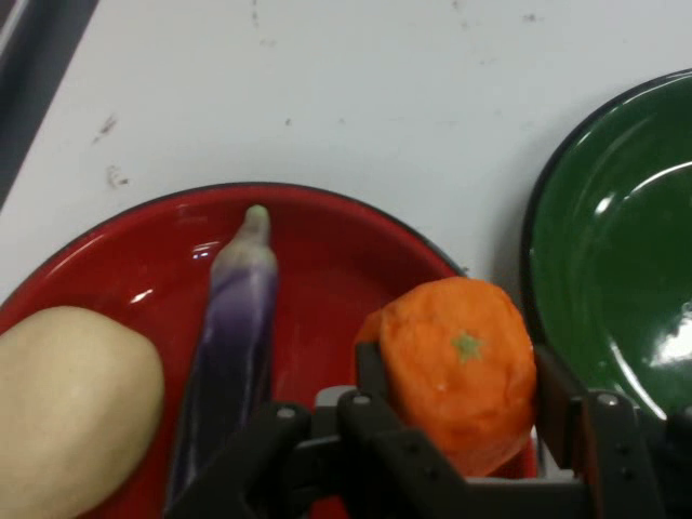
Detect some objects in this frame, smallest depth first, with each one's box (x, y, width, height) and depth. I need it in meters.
1. beige potato: [0, 307, 164, 212], 0.240 m
2. purple eggplant: [167, 205, 111, 302], 0.263 m
3. green plate: [522, 70, 170, 347], 0.298 m
4. red plate: [0, 184, 460, 334], 0.310 m

